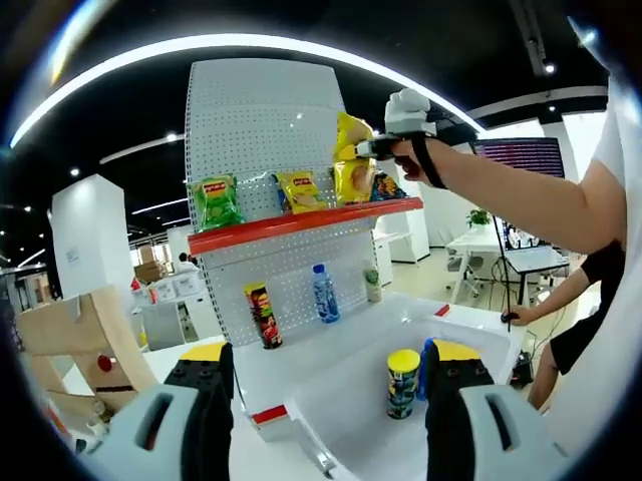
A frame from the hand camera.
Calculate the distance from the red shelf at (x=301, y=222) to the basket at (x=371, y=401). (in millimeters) 460 mm
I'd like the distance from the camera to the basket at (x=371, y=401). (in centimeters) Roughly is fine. 40 cm
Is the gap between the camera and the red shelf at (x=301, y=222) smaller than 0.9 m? yes
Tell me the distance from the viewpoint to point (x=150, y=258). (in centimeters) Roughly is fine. 414 cm
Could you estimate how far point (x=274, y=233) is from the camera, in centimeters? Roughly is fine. 42 cm
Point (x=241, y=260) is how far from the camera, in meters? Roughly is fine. 0.66 m
